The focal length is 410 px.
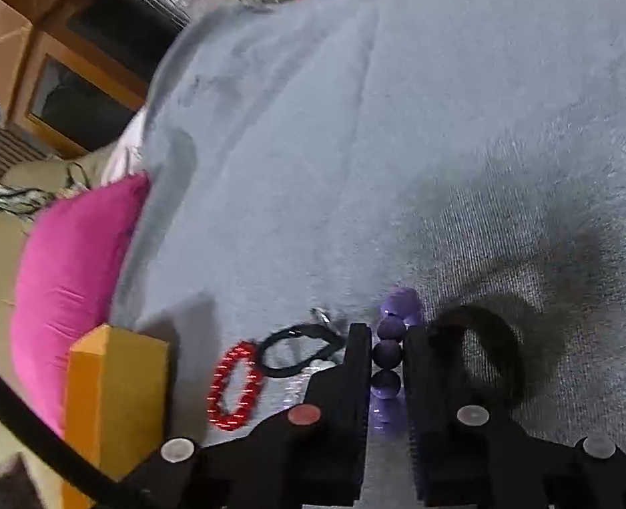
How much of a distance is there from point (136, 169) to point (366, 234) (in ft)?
1.749

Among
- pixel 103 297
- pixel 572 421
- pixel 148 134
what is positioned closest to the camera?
pixel 572 421

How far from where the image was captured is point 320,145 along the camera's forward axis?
30.5cm

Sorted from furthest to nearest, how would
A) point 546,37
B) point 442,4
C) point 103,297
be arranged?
1. point 103,297
2. point 442,4
3. point 546,37

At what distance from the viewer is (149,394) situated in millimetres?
325

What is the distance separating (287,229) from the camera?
0.944ft

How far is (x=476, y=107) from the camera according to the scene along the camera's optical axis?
200 millimetres

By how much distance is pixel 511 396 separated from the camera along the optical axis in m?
0.133

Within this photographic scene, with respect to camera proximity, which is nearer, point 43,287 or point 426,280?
point 426,280

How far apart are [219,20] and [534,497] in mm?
697

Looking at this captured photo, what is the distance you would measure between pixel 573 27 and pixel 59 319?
2.013 feet

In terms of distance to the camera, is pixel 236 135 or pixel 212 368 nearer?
pixel 212 368

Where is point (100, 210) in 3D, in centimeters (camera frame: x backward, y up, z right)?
(-51.6, 5.6, -29.9)

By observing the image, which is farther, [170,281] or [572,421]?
[170,281]

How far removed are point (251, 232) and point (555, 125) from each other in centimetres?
23.9

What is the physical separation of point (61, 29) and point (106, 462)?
3.073 ft

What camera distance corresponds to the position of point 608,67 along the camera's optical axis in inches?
5.69

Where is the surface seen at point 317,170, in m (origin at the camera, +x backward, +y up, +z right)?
(-0.292, 0.061, 0.003)

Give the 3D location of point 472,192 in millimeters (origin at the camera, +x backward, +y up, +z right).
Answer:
(-180, 29, 75)

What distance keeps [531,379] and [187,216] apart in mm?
421

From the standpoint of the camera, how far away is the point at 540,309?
0.137 meters

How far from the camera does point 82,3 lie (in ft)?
2.548

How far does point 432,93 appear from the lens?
232 millimetres
